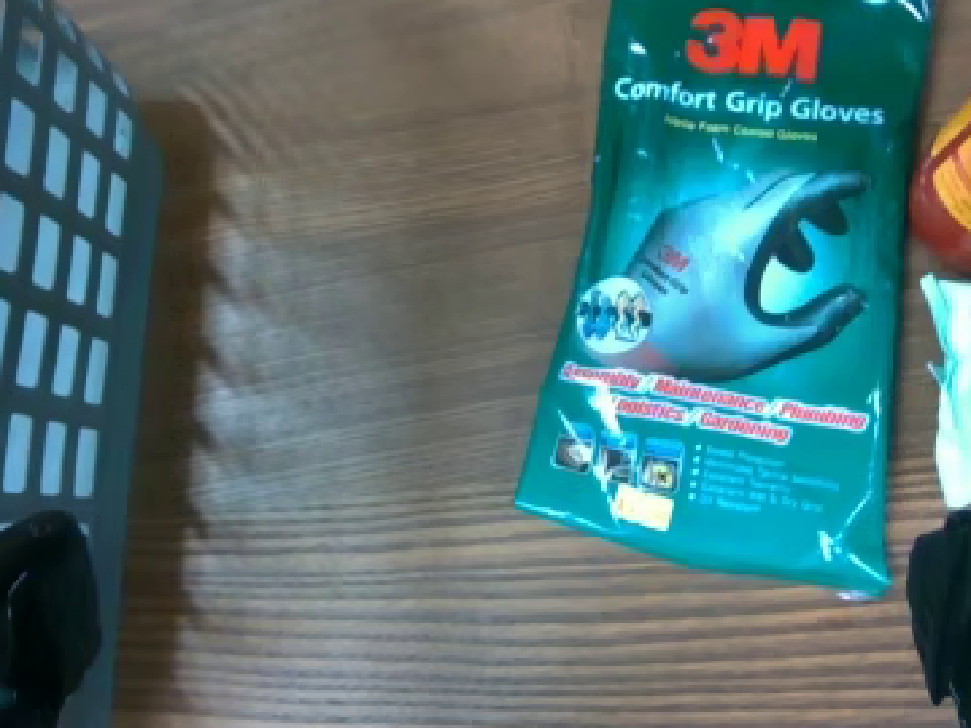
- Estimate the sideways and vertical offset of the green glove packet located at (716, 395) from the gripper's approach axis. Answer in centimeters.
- Shift 7.6 cm right and 12.7 cm down.
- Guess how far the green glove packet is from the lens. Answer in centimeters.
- Depth: 33.7 cm.
